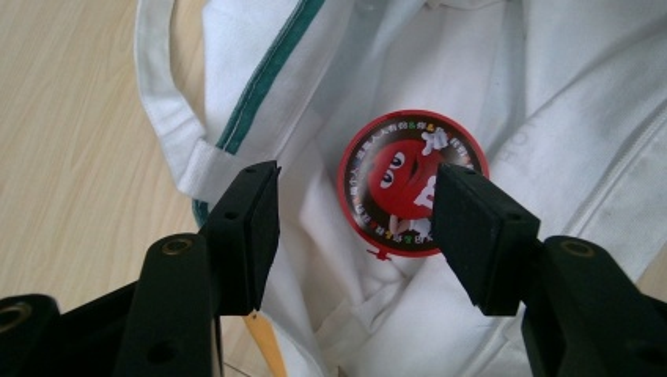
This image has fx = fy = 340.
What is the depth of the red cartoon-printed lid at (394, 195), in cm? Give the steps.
True size ≈ 6.3 cm
Endpoints: (366, 240), (445, 117)
Size in the image = sqrt((445 - 366)^2 + (240 - 117)^2) = 146 px
Distance from the camera = focal length * true size / size in the image = 340 * 6.3 / 146 = 14.7 cm
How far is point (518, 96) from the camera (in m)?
0.208
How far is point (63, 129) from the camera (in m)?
0.269
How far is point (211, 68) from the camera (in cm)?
19.6
